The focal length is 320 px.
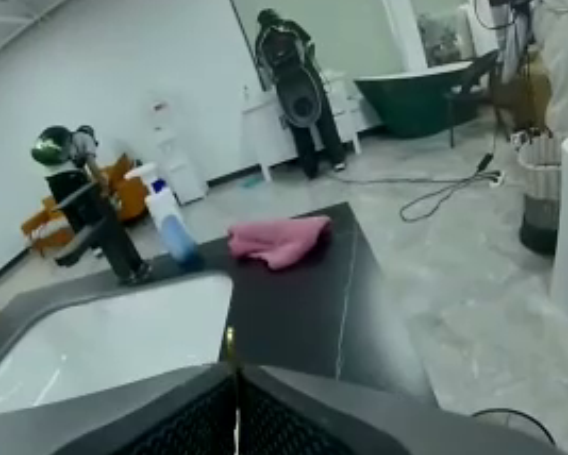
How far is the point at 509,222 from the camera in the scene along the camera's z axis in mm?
1495

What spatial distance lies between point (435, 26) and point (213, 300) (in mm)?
3985

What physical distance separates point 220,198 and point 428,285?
2.32 m

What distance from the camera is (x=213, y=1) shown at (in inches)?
110.71

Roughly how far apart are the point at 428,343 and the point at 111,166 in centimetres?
344.6

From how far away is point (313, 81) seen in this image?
2.44 m

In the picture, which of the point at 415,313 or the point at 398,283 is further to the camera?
the point at 398,283

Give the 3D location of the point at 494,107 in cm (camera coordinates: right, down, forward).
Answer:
(180.0, -97.5, 240.9)

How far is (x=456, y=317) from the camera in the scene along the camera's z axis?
1.16 m

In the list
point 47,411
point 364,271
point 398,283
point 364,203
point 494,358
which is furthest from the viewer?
point 364,203

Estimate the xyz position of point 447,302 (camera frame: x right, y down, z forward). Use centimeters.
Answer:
(65.9, 30.4, 123.7)

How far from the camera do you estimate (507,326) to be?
104.8 centimetres

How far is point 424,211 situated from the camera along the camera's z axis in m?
1.84

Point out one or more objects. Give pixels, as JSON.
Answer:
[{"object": "spoon", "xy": [228, 339]}]

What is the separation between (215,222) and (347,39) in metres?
2.40

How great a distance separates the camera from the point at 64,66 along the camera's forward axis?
2.91 m

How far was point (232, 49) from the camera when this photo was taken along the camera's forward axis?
3059mm

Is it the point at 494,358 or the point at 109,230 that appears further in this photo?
the point at 494,358
